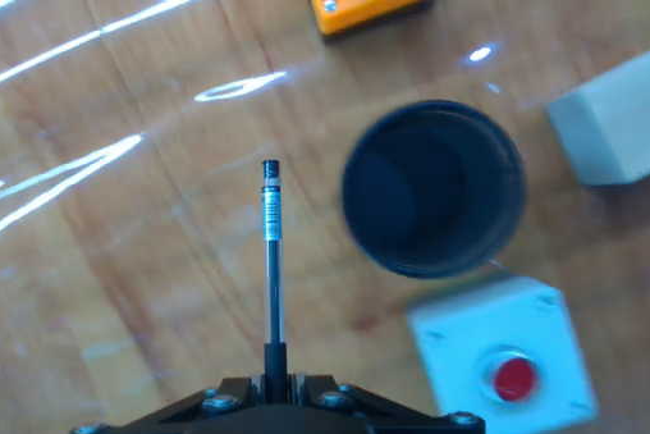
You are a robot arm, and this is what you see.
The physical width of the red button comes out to 2.1 cm.
